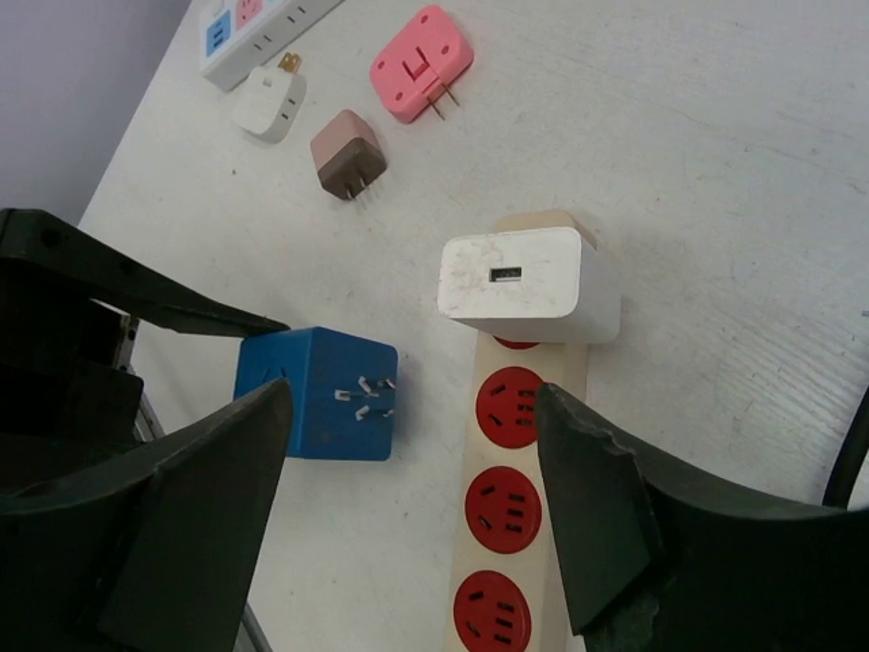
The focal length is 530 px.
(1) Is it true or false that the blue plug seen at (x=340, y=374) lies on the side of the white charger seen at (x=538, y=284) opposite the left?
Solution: false
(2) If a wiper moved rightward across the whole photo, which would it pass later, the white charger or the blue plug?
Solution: the white charger
